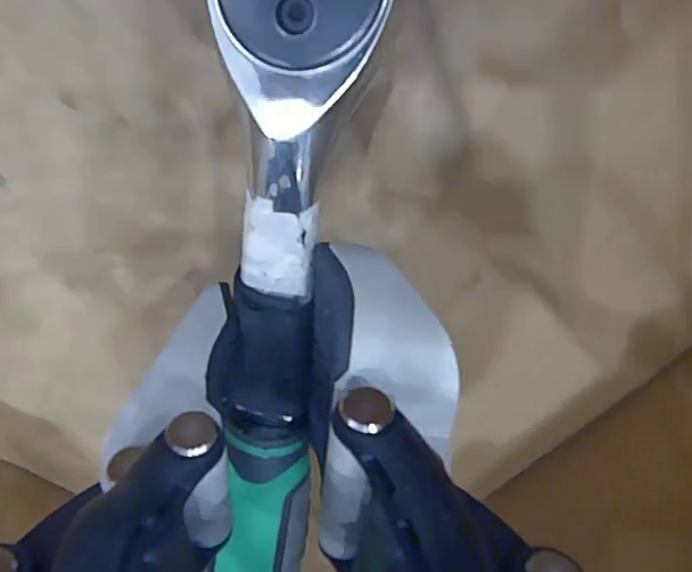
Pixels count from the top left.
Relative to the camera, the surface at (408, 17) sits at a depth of 0.115 m.
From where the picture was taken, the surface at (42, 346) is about 0.153 m away.
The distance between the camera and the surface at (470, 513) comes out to 0.077 m.
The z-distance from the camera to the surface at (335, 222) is 0.137 m.
